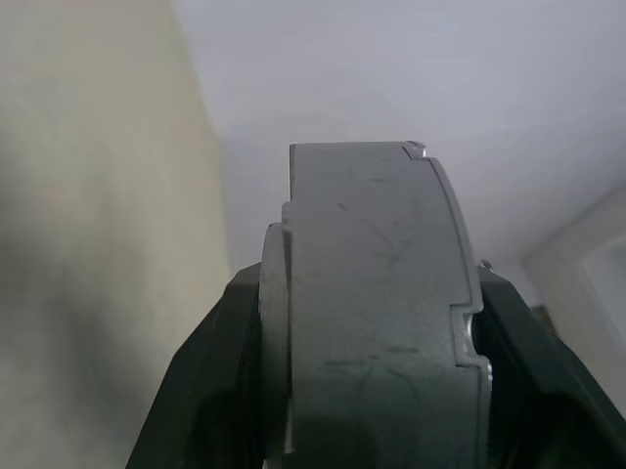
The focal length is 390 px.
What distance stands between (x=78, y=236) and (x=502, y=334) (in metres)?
0.20

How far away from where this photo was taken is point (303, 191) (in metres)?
0.08

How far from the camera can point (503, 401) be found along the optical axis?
0.06 m

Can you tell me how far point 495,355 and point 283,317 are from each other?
3.7 cm

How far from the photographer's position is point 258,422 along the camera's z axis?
6.5cm

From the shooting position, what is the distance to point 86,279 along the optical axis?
0.630ft

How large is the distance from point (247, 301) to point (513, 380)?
0.05m

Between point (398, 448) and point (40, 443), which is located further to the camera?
point (40, 443)

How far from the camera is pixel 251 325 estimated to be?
6.7cm

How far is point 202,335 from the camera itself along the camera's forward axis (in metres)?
0.07

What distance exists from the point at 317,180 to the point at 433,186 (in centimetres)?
2.5

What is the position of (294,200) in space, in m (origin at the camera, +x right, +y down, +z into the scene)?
(-0.004, -0.007, 0.079)

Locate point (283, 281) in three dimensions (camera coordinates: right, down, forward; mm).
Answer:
(-6, 9, 75)

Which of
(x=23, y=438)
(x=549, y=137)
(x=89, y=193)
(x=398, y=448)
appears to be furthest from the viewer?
(x=549, y=137)

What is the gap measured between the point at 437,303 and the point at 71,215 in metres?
0.19

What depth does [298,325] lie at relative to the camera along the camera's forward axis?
0.06 meters

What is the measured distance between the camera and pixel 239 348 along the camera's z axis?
0.06 metres

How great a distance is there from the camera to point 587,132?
0.83 metres

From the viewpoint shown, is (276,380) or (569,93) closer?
(276,380)

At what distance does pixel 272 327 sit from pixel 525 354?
1.65 inches

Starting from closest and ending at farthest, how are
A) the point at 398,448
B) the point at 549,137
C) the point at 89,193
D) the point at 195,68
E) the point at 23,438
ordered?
the point at 398,448 → the point at 23,438 → the point at 89,193 → the point at 195,68 → the point at 549,137

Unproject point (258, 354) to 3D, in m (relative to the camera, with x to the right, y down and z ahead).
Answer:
(-0.010, 0.021, 0.067)

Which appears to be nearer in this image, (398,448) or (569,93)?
(398,448)
